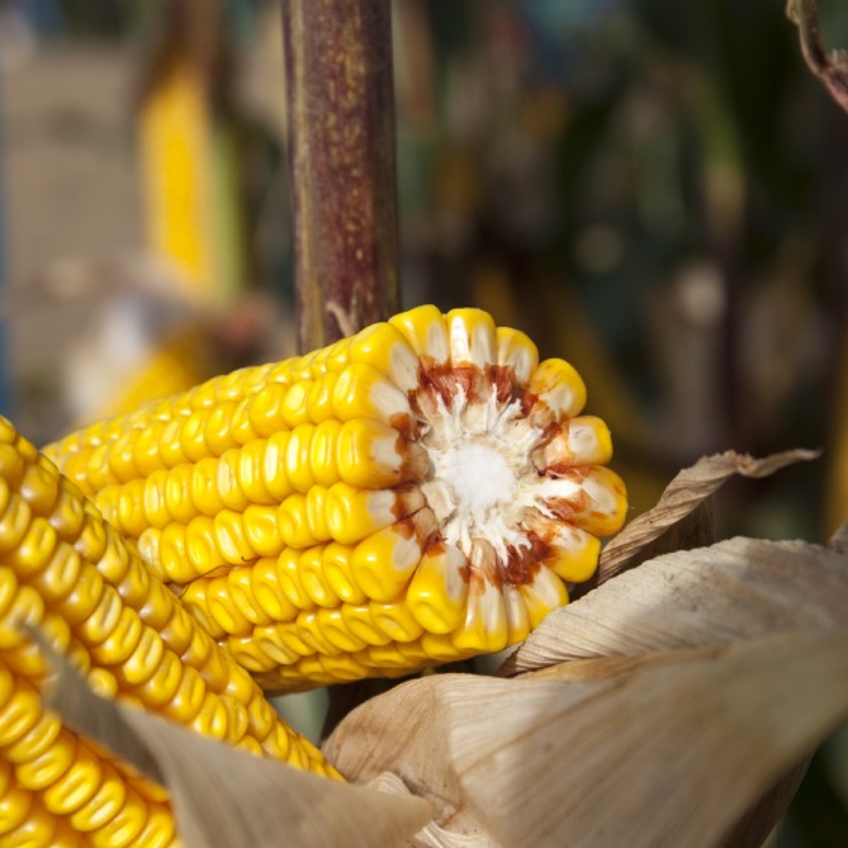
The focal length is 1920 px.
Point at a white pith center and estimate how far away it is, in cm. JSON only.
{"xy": [481, 473], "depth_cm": 26.8}
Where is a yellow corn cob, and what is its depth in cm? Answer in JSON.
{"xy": [366, 496], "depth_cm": 26.0}
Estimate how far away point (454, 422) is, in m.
0.27
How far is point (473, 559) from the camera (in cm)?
26.4
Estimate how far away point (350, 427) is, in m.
0.26
